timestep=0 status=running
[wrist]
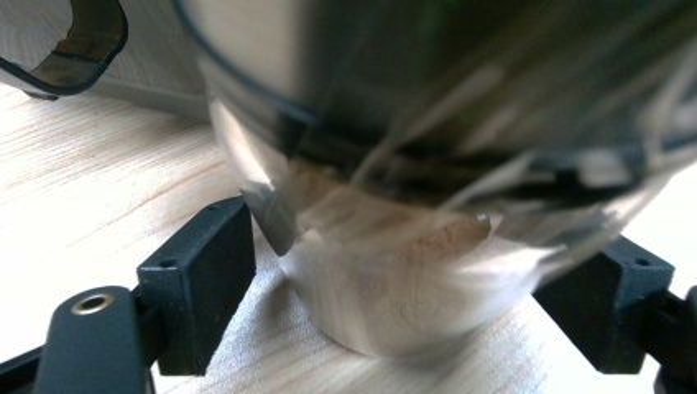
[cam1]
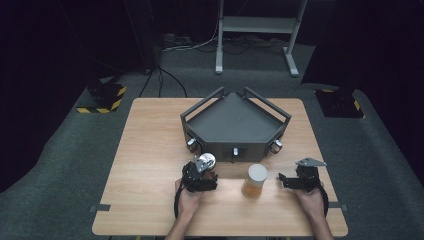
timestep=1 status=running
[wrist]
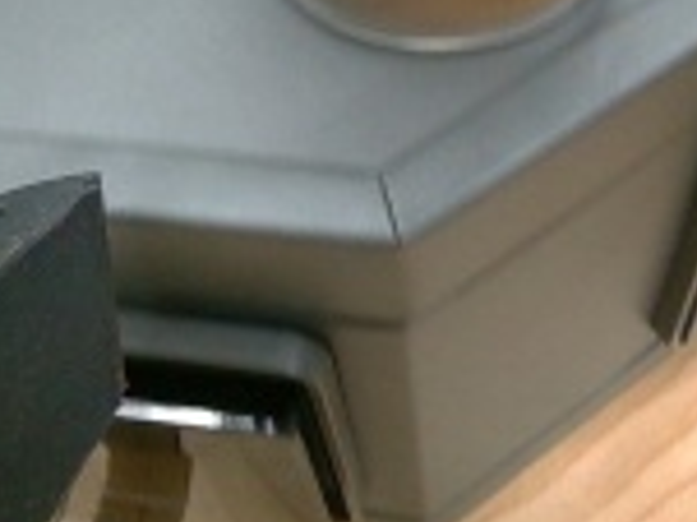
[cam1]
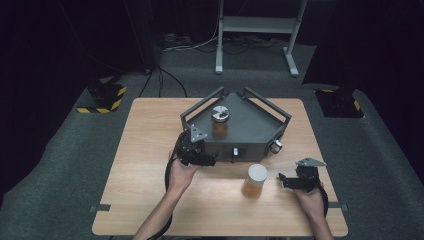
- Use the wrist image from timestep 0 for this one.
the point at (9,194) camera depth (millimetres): 125
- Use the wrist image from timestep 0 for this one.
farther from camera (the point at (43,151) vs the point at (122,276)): point at (43,151)
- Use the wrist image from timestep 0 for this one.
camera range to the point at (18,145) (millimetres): 138
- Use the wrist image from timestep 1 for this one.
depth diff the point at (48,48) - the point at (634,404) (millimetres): -37
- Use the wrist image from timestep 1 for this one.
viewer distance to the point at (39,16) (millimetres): 174
